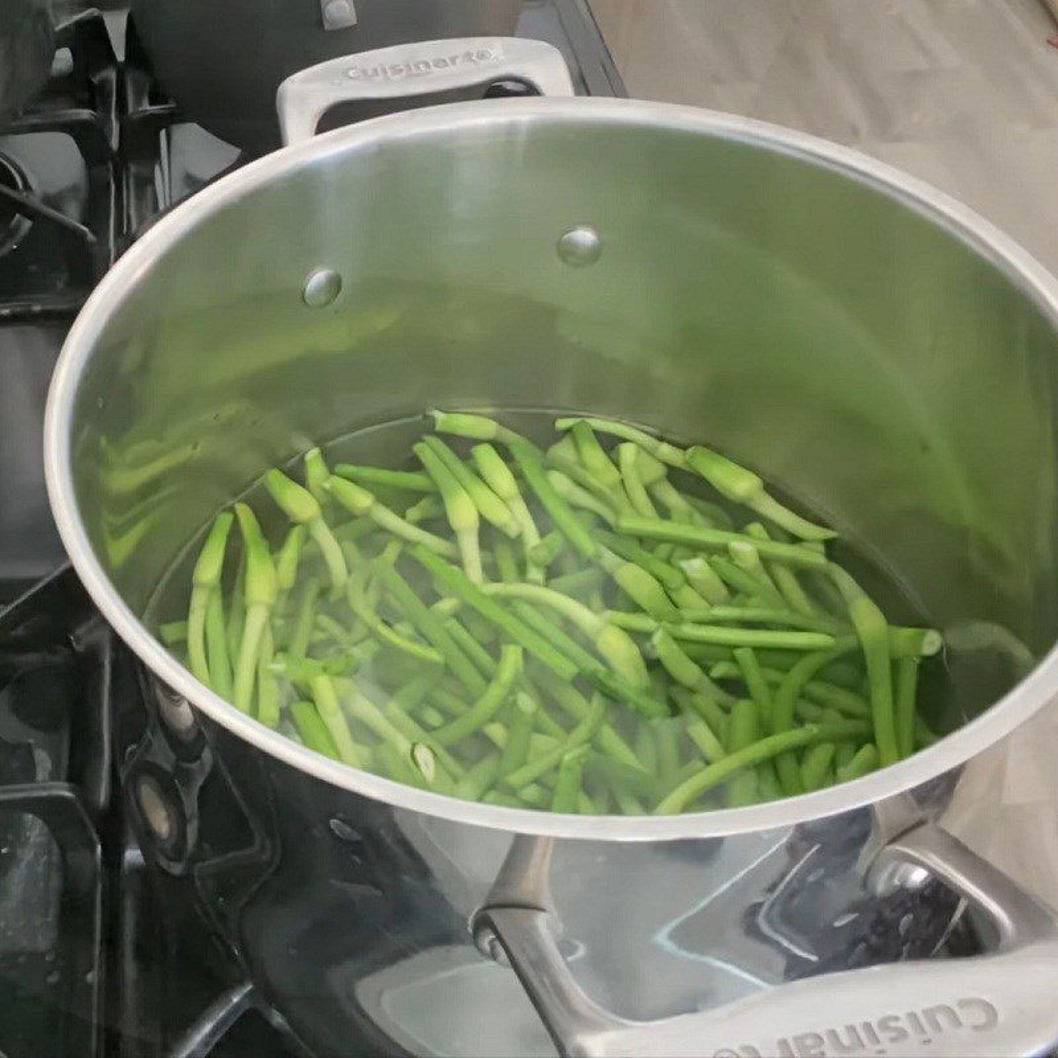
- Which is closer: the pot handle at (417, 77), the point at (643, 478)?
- the pot handle at (417, 77)
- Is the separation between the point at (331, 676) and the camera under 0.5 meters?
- no
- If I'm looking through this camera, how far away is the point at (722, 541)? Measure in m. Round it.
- 0.69 meters
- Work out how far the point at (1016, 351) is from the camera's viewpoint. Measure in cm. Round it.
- 60 centimeters
